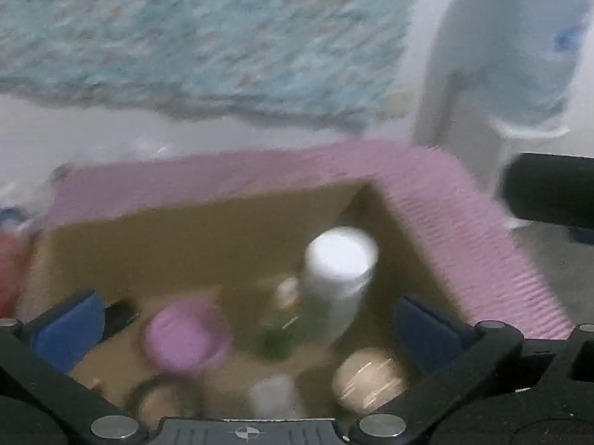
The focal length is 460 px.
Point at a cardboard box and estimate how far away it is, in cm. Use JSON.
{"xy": [225, 250], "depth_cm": 41.9}
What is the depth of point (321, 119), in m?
1.130
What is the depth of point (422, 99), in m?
1.137
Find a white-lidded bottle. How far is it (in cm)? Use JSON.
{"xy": [339, 259], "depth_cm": 33.5}
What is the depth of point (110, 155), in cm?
109.9
